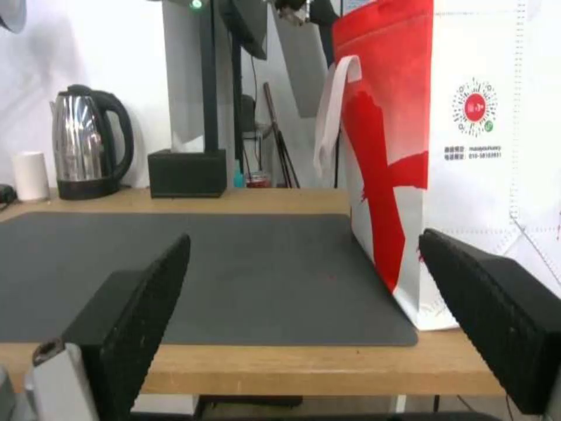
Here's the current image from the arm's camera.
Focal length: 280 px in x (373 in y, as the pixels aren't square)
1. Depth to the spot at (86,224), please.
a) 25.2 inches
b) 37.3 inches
a)
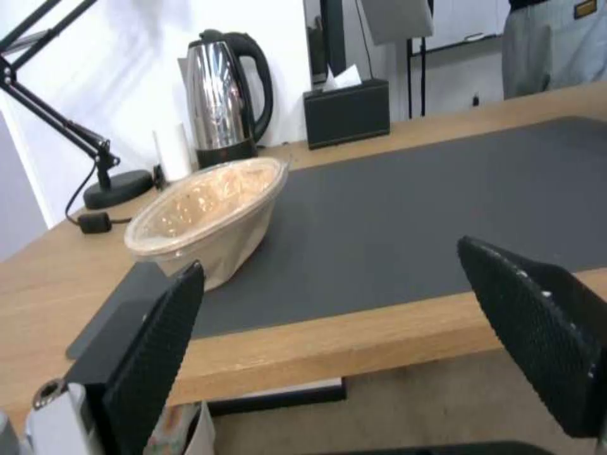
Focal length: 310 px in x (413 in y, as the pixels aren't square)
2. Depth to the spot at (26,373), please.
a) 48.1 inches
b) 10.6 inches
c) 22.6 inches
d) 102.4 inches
b)
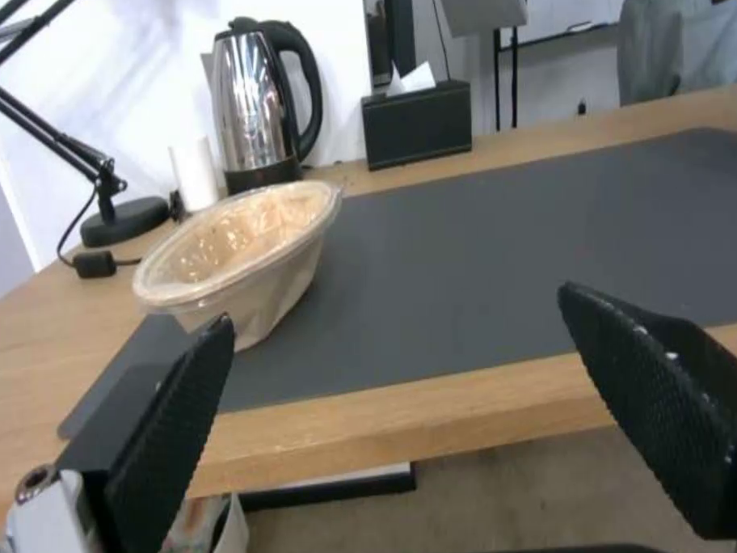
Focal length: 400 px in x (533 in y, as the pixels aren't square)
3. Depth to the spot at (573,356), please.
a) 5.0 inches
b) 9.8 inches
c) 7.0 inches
b)
